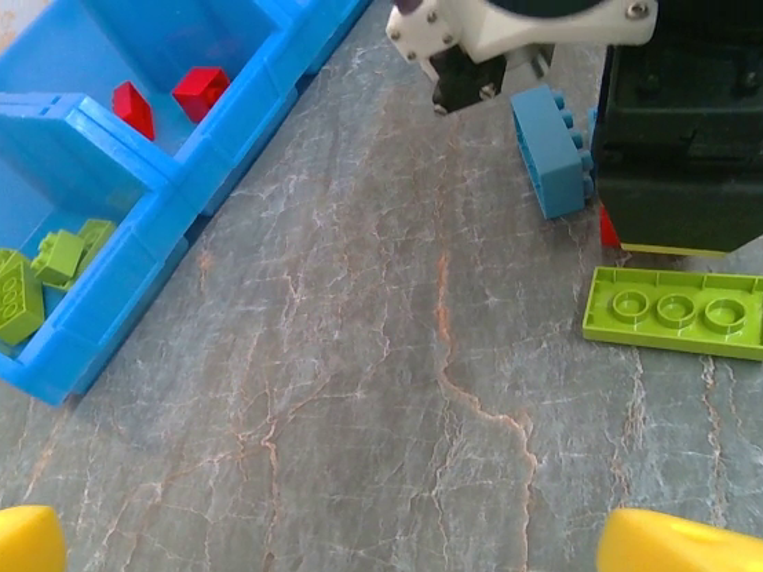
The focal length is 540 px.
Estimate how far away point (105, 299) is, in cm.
32.6
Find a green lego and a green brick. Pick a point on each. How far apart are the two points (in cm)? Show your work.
Green lego: pixel (701, 313), depth: about 21.3 cm
Green brick: pixel (61, 248), depth: about 39.1 cm
Gap in the image plane: about 34.4 cm
Depth gap = 39.1 - 21.3 = 17.8 cm
Straight-line distance = sqrt(gap in the image plane^2 + depth gap^2) = sqrt(34.4^2 + 17.8^2) = 38.7 cm
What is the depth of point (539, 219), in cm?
27.5
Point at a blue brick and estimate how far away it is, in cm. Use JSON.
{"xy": [557, 159], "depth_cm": 24.9}
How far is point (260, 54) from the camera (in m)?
0.376
